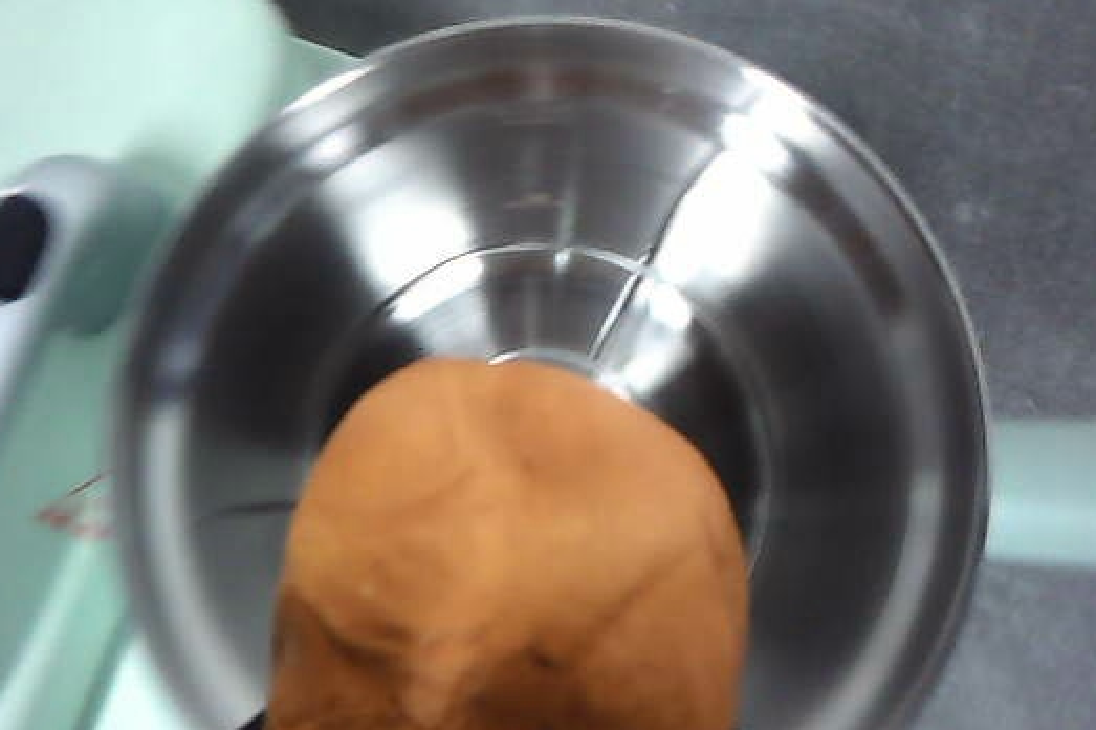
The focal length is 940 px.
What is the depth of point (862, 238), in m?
0.162
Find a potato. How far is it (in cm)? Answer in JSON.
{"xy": [506, 668], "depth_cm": 8.6}
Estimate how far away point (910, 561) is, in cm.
16.4
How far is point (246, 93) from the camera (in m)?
0.215
